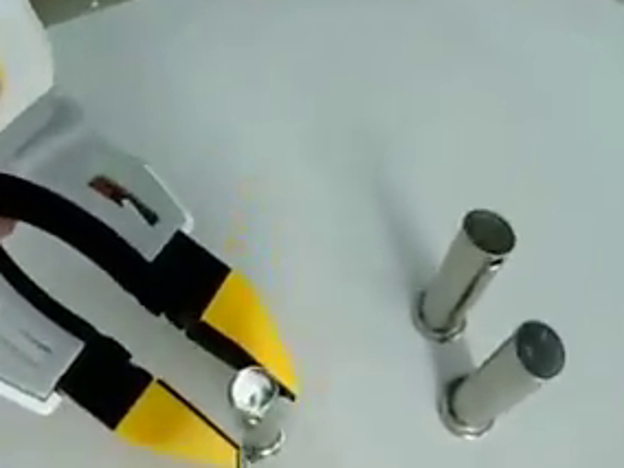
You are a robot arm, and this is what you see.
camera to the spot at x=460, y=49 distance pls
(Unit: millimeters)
347 millimeters
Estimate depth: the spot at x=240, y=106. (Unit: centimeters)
28.3 centimeters
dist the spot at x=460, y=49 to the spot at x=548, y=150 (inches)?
4.6 inches
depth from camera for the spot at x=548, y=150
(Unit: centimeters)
28.2 centimeters
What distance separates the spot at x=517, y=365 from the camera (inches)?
5.1 inches
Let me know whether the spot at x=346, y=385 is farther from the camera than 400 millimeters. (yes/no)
no
